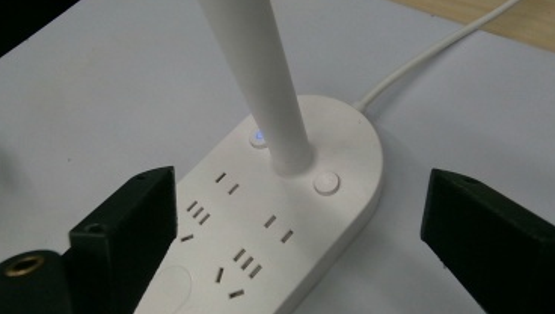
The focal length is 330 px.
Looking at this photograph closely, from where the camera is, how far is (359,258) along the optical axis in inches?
7.39

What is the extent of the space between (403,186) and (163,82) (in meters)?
0.23

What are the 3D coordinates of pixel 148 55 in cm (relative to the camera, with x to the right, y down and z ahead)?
(-13.3, -10.5, 33.3)

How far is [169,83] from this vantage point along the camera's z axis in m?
0.30

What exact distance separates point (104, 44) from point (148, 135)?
163 millimetres

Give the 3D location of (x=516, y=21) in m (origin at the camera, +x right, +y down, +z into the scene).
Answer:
(0.183, -0.103, 0.257)

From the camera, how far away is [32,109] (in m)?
0.34

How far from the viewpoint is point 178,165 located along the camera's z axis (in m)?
0.25

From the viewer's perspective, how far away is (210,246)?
0.18 metres

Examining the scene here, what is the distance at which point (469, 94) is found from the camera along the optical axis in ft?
0.74

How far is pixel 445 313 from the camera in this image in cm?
16.5

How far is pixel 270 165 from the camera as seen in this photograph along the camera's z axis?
0.20m

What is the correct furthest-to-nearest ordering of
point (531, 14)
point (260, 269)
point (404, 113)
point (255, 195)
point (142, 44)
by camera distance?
point (142, 44) → point (531, 14) → point (404, 113) → point (255, 195) → point (260, 269)

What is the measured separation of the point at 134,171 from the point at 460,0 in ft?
0.98

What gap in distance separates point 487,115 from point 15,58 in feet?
1.66

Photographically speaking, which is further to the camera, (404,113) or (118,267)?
(404,113)

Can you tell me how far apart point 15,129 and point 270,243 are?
315mm

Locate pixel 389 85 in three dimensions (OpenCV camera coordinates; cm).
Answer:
(7.8, -5.0, 23.3)

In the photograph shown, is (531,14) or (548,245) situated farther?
(531,14)

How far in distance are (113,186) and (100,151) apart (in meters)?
0.04

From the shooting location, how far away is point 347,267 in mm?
187

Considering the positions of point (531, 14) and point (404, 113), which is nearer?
point (404, 113)

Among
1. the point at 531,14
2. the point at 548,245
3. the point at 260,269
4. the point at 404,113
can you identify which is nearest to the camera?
the point at 548,245
